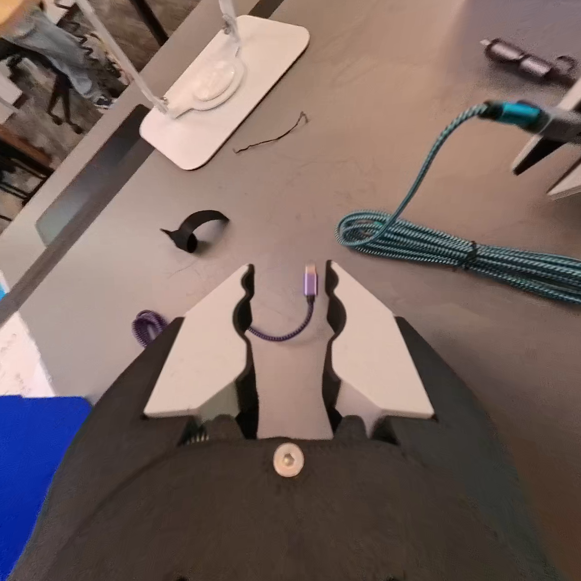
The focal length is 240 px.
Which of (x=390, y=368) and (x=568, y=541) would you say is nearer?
(x=390, y=368)

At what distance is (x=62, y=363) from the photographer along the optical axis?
281mm

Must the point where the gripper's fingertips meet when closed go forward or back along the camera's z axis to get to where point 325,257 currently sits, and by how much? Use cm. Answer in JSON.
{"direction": "forward", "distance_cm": 6.0}

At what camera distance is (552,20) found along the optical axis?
20.2cm

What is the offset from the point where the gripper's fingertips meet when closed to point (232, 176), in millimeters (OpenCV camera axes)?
(-65, -114, 124)

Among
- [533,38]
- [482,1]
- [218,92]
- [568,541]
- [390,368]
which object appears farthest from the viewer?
[218,92]

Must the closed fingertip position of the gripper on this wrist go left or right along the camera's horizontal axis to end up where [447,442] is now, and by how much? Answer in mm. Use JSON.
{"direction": "right", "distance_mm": 36}

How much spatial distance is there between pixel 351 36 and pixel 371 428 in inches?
15.18

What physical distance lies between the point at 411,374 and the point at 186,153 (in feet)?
1.149

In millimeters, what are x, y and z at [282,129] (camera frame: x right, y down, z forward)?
(-9, -178, 270)

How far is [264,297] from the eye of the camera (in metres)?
0.221

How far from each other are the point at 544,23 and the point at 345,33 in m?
0.180

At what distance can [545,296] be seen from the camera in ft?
0.505

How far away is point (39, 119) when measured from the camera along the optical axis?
227.2cm

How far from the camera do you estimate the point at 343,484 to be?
46 millimetres

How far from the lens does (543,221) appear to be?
0.166 m

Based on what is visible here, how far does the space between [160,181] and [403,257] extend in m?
0.308

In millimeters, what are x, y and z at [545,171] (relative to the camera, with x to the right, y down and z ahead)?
(182, -85, 174)

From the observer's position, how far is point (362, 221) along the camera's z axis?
0.658 feet

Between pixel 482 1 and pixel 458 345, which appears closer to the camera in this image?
pixel 458 345

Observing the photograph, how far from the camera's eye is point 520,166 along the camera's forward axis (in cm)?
13.6

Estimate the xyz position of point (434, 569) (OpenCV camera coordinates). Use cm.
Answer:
(2.2, 4.2, 3.7)

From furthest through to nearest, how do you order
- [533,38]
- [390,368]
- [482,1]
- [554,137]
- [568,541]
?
[482,1] > [533,38] > [568,541] > [554,137] > [390,368]

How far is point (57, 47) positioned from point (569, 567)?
2.559 meters

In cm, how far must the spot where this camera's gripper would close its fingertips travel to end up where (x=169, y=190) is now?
24.2

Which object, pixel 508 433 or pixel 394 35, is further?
pixel 394 35
